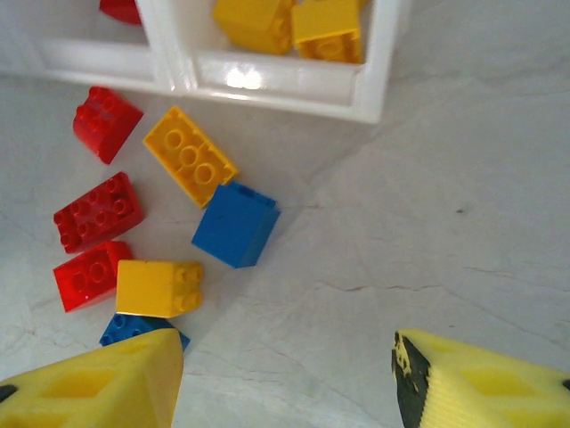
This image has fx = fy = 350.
Operator: is the yellow brick at 153,289 less than 20mm across
1. No
2. Yes
Robot: 1. No
Operator: In the image, to move the yellow brick at 153,289 to the blue brick at 240,216, is the direction down or up?
1. down
2. up
Robot: 2. up
Operator: Which horizontal direction in the frame leads the blue brick at 240,216 to the yellow brick at 153,289?
1. right
2. left
Robot: 2. left
Operator: Direction in the image for moving the yellow brick at 153,289 to the yellow lego at 187,153? Pick up or down.
1. up
2. down
Robot: 1. up
Operator: Must the yellow lego at 187,153 go left or right to be in the horizontal centre of the picture?
1. left
2. right
Robot: 2. right
